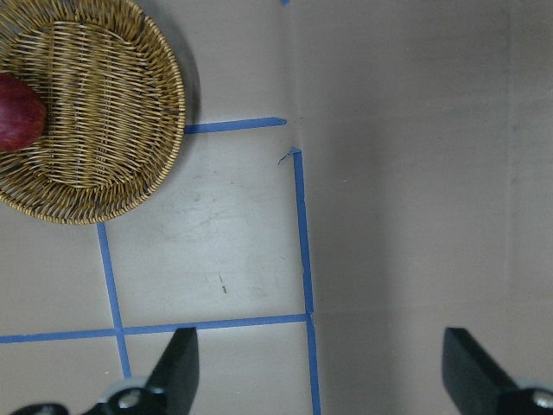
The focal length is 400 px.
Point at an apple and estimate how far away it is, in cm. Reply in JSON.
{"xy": [22, 107], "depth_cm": 38.6}
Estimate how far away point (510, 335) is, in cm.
48.9
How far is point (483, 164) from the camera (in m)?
0.45
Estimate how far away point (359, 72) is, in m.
0.44
